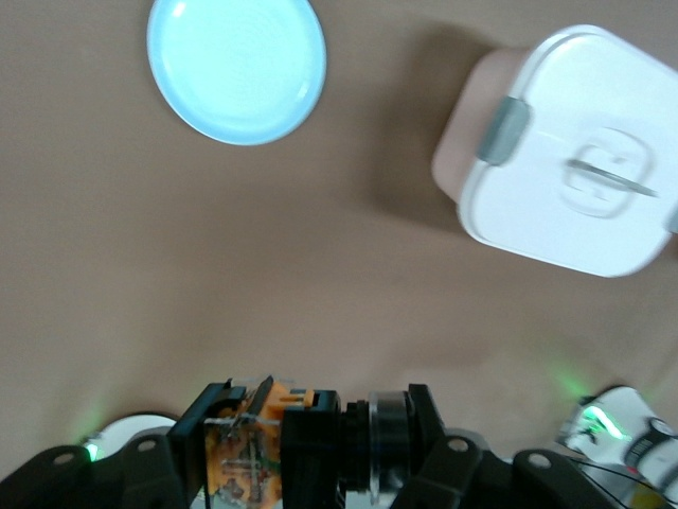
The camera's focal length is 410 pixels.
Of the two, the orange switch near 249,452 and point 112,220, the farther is point 112,220.
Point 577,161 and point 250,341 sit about five hundred sixteen millimetres from each other.
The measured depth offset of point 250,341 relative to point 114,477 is five hundred fifty-one millimetres.
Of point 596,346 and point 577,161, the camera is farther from point 596,346.
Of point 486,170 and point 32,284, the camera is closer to point 486,170.
